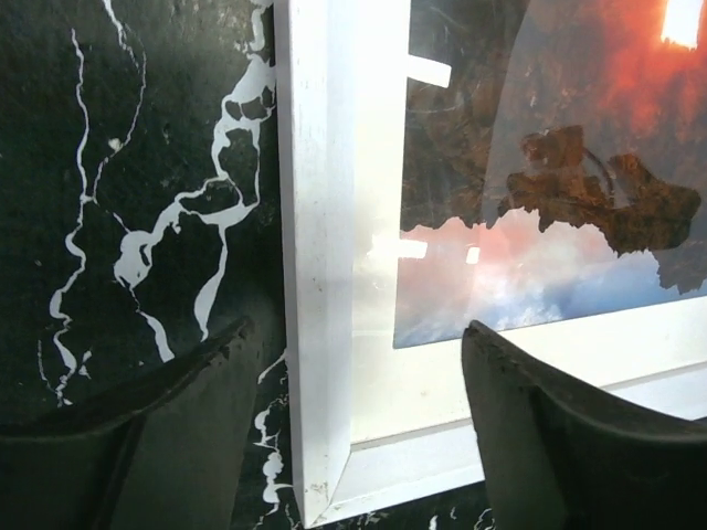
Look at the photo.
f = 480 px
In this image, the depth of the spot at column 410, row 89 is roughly 16.7 centimetres.
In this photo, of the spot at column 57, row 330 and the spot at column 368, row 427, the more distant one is the spot at column 368, row 427.
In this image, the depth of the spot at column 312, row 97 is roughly 14.1 centimetres.
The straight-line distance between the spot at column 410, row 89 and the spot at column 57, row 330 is 14.7 centimetres.
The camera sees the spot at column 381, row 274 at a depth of 18.8 centimetres.
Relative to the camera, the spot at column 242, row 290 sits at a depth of 18.0 centimetres.
